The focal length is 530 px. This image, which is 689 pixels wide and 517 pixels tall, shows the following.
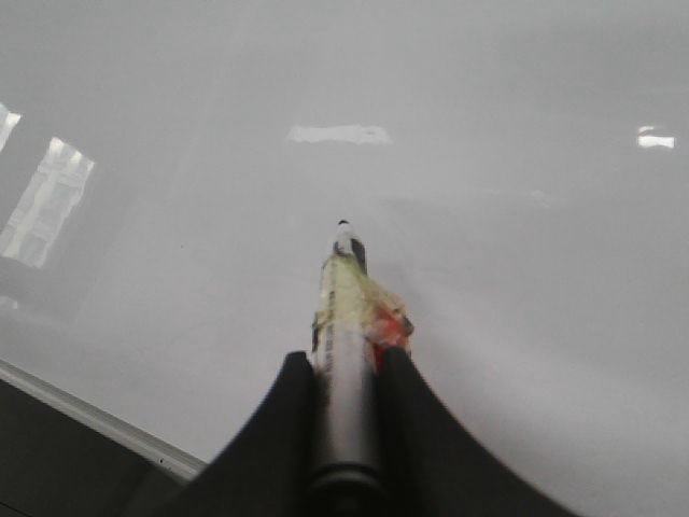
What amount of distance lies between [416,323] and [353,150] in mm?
89

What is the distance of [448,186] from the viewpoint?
9.13 inches

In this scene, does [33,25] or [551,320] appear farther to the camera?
[33,25]

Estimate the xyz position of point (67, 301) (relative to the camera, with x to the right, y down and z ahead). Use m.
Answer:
(-0.220, 0.042, 0.417)

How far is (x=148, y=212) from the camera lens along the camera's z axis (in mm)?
339

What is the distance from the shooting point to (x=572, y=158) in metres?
0.21

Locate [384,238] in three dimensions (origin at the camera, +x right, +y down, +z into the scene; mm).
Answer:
(17, -4, 249)

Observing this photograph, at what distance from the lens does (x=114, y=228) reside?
36.2cm

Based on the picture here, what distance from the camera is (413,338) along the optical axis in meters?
0.25

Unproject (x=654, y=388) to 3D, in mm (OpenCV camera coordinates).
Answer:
(115, 53, 201)

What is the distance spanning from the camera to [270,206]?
0.28 m

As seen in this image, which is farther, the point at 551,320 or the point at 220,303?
the point at 220,303

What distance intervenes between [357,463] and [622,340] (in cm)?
15.7

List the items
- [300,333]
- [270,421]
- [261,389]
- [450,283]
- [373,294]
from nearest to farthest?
[270,421], [373,294], [450,283], [300,333], [261,389]

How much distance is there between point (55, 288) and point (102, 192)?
113 mm

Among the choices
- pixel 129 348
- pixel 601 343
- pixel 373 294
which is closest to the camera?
pixel 373 294

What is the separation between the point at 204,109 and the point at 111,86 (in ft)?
0.29

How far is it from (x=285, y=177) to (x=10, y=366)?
38.8cm

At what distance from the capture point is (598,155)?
202 millimetres

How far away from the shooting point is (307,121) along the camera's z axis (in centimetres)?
27.0

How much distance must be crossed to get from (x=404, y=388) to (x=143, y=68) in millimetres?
305

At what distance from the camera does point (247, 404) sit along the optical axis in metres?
0.33

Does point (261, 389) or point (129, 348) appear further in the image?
point (129, 348)
